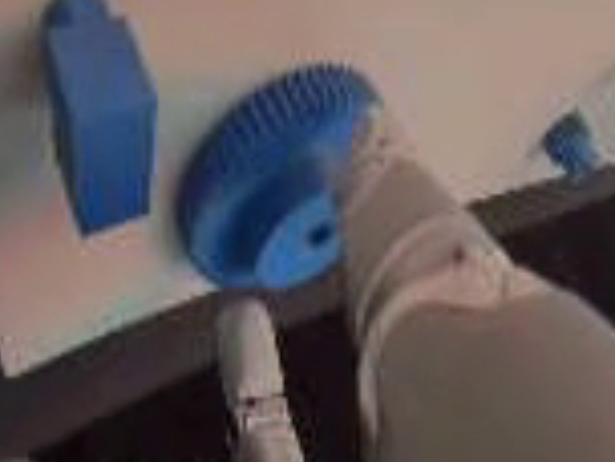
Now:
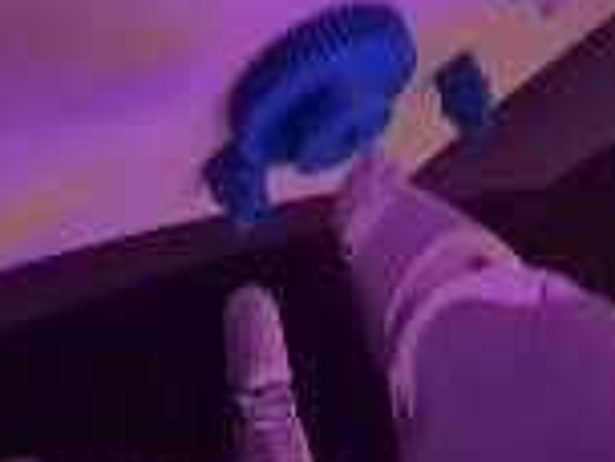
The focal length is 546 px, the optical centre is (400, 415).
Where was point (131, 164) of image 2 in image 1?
[519, 125]
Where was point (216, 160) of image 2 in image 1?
[560, 126]
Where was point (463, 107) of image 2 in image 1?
out of view
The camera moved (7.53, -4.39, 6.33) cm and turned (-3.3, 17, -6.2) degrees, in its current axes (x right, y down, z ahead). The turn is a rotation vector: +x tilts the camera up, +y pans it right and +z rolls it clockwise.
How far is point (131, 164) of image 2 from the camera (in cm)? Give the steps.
Match in image 1: (519, 125)
Lens distortion: too large to triangulate
Depth by eye ≈ 14.1 cm
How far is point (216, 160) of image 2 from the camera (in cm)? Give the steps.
Match in image 1: (560, 126)
Lens distortion: too large to triangulate
Depth by eye ≈ 16.6 cm
